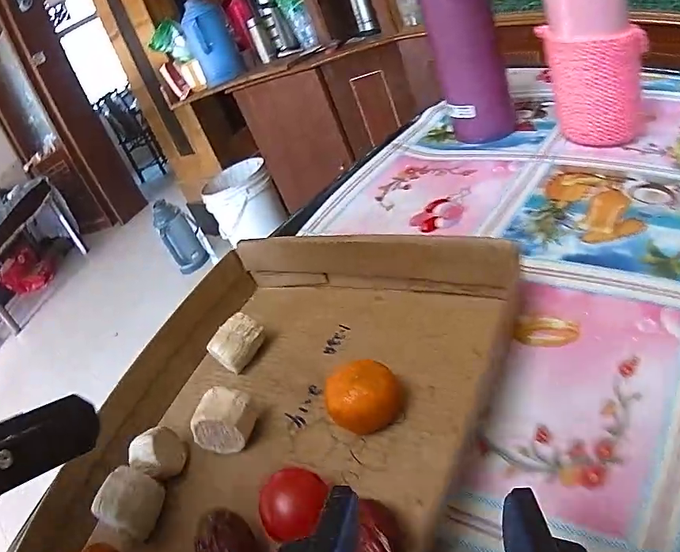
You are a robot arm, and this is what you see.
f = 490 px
- Can you tell how far the surface at (466, 513) is from the camera, in centimetres?
- Roughly 16.9cm.
- Does this frame include the pink knitted jar? Write 1 for yes and 0 for no.
- 1
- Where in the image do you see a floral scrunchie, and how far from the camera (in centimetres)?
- Floral scrunchie not found.
- Locate the purple flask and estimate the distance from the camera (centimetres).
- (459, 42), 38.5cm
